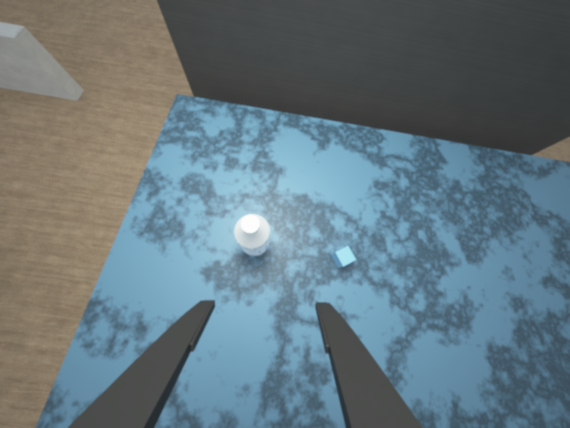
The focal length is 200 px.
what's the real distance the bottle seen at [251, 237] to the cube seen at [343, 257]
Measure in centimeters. around 22.0 centimetres
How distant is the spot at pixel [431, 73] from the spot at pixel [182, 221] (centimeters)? around 76.8 centimetres
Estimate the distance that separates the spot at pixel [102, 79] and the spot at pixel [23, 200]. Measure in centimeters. around 89.1 centimetres
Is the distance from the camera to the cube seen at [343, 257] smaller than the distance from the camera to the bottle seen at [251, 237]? no
